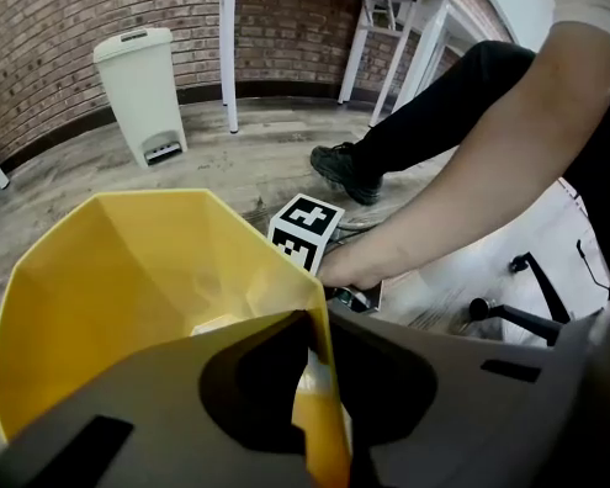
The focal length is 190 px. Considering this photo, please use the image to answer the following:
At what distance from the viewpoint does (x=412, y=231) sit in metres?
0.167

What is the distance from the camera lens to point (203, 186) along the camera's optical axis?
18.84 inches

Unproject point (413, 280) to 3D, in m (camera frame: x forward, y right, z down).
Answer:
(0.425, 0.269, 0.096)

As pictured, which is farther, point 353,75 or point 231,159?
point 353,75

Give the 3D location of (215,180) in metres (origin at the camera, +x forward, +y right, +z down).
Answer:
(0.496, -0.266, -0.182)

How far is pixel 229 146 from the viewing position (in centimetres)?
59.1

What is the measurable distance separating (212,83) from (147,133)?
638mm

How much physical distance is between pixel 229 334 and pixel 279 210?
42.4 cm

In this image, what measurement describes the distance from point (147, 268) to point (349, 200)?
0.504 m

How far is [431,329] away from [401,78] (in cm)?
170.8

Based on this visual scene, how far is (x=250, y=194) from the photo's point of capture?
1.602 feet

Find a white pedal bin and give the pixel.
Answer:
(143, 91)

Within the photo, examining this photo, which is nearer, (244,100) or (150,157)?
(150,157)

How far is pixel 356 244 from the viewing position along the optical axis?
0.662 ft

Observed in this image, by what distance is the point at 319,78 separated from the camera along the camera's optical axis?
3.012ft

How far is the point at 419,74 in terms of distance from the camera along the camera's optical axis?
557 mm

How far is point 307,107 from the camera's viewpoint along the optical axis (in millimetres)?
882

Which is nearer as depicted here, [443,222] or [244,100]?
[443,222]
